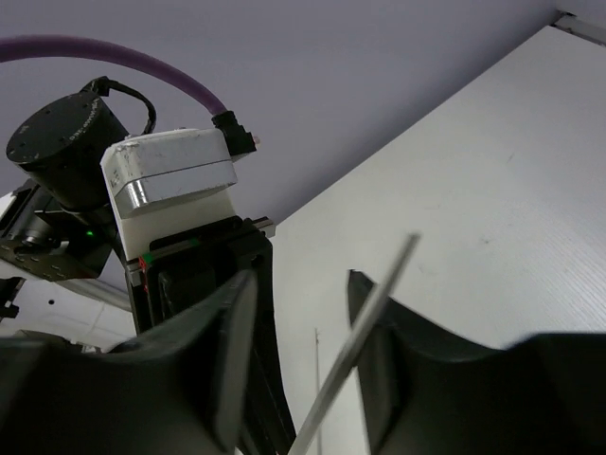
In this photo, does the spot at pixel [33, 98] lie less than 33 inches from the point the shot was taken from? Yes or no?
Yes.
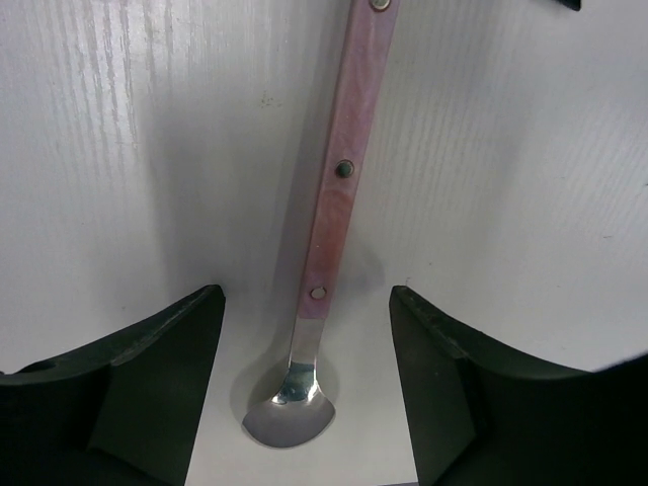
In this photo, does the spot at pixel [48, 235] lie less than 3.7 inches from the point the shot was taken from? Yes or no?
No.
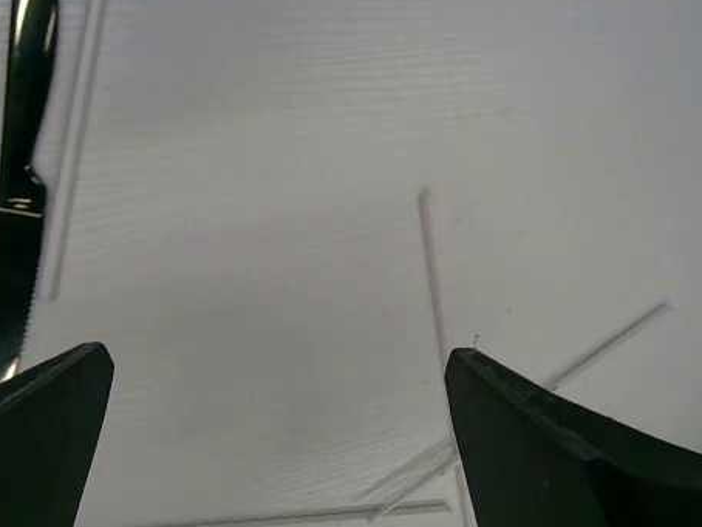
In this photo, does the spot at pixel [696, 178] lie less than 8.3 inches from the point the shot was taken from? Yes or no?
No.
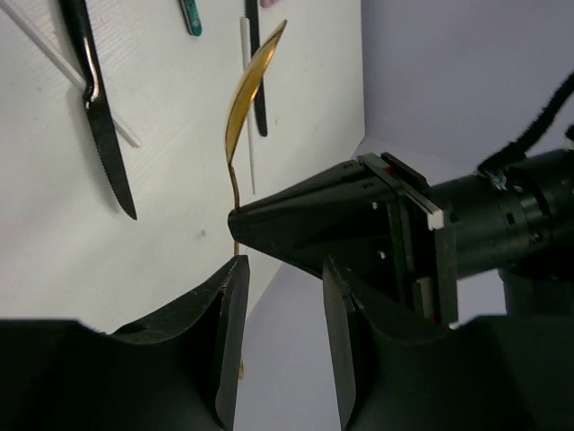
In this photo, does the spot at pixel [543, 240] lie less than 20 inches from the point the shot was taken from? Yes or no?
Yes.
